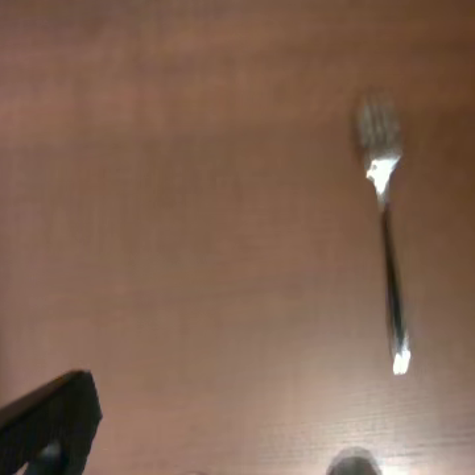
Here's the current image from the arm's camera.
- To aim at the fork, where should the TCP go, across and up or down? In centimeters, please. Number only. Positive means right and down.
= (6.1, -1.2)
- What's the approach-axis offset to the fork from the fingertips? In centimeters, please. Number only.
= 26.4
